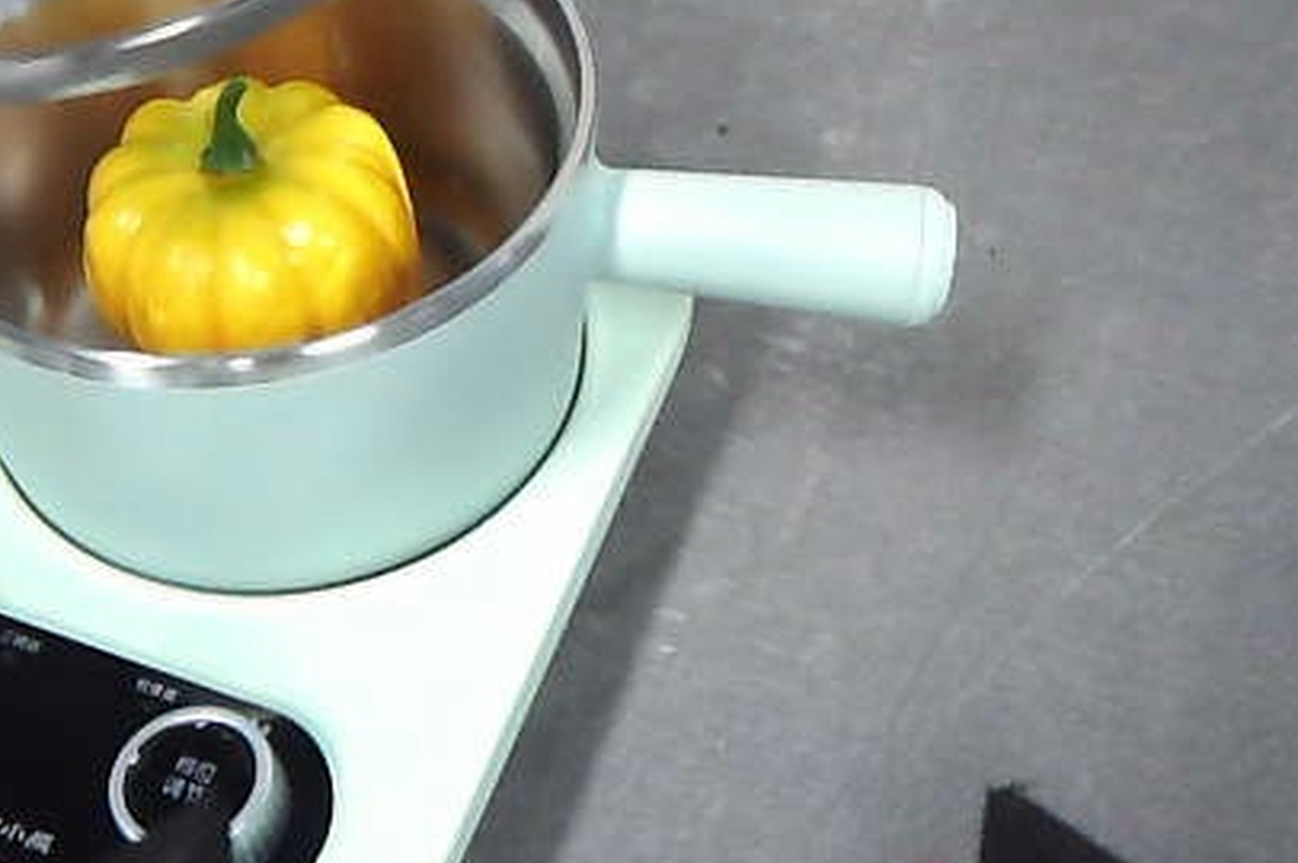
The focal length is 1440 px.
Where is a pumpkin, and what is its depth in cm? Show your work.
Pixel: (250, 215)
Endpoints: (84, 234), (411, 193)
Size in the image = sqrt((411 - 84)^2 + (234 - 193)^2) = 330 px
True size ≈ 7.7 cm
Distance = focal length * true size / size in the image = 1440 * 7.7 / 330 = 33.6 cm
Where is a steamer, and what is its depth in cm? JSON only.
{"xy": [292, 455], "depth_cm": 29.3}
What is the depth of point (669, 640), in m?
0.396
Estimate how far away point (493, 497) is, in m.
0.348
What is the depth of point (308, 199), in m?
0.339
